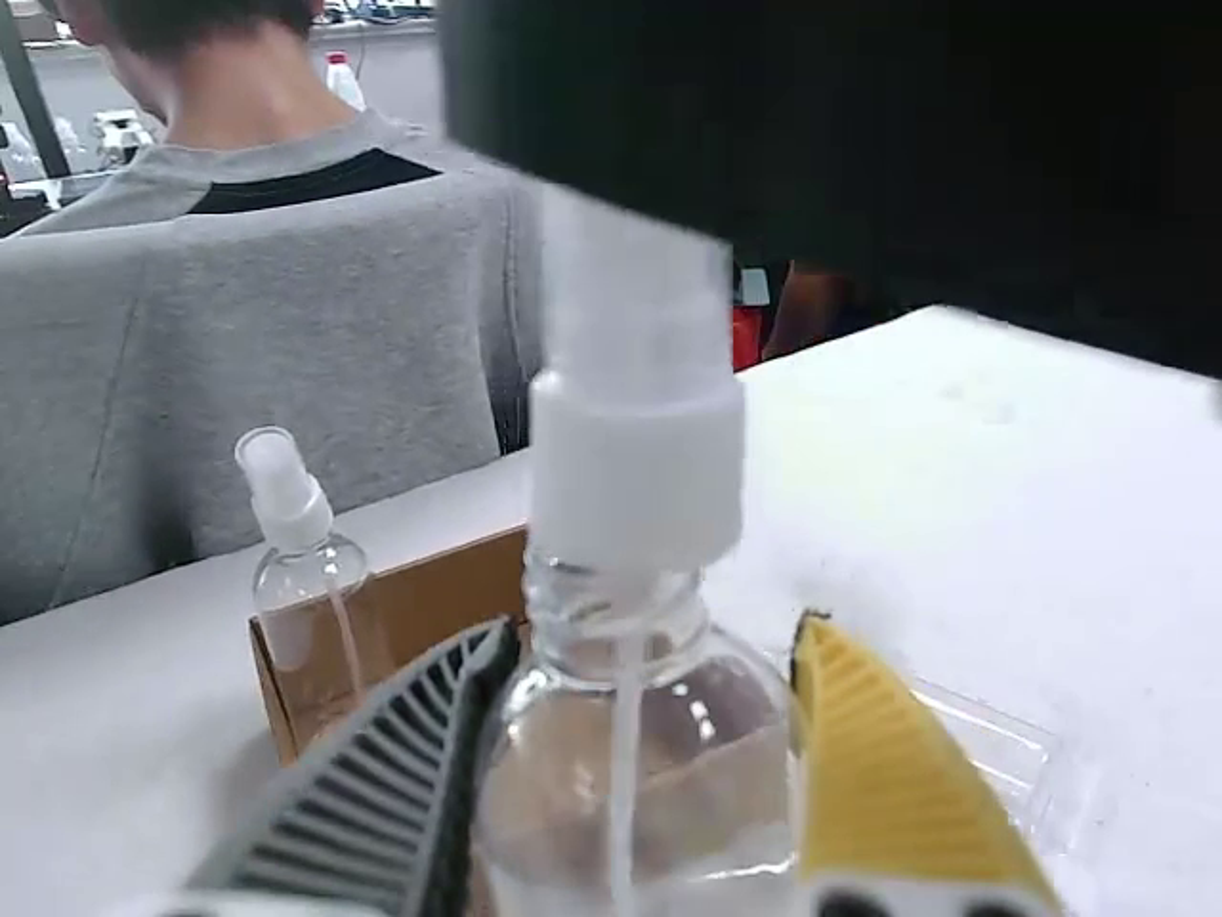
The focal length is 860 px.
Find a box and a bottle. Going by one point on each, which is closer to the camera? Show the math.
Box: pixel (464, 587), depth ≈ 38.7 cm
Bottle: pixel (316, 606), depth ≈ 31.4 cm
Depths: 31.4 < 38.7
Answer: bottle
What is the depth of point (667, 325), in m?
0.078
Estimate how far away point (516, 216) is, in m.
0.549
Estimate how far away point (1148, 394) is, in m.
0.587
